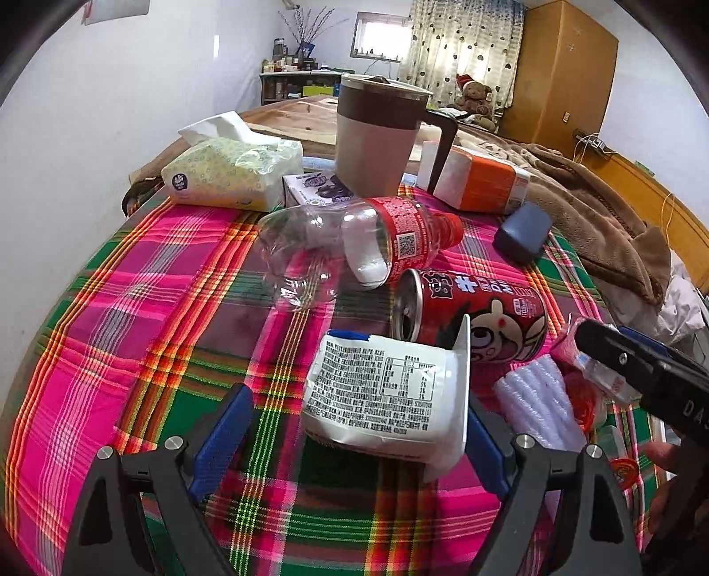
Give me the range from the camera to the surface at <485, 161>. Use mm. 241
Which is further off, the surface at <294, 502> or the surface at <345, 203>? surface at <345, 203>
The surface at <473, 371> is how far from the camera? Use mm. 152
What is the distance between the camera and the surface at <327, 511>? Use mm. 97
